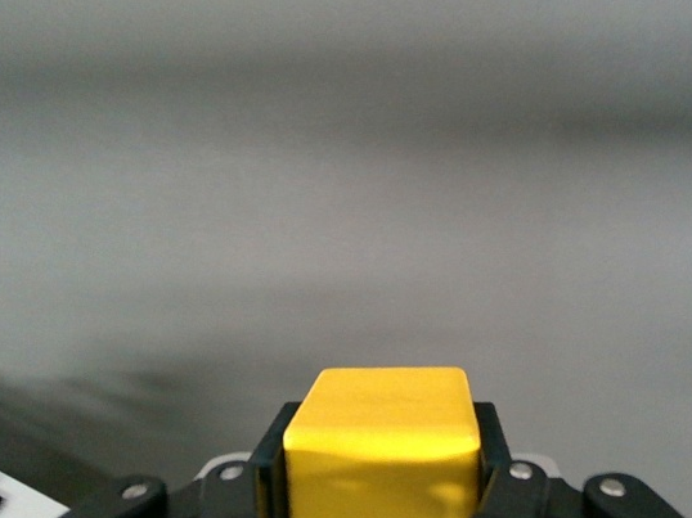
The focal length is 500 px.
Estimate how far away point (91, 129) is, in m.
0.522
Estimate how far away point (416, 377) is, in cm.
15.7
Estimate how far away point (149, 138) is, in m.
0.514
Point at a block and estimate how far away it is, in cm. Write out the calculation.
Location: (382, 456)
Edge pixels: (286, 466), (481, 466)
Size in the image = 481 - 286 = 195 px
Actual size ≈ 4.8 cm
Distance from the camera = focal length * actual size / size in the image = 500 * 4.8 / 195 = 12.3 cm
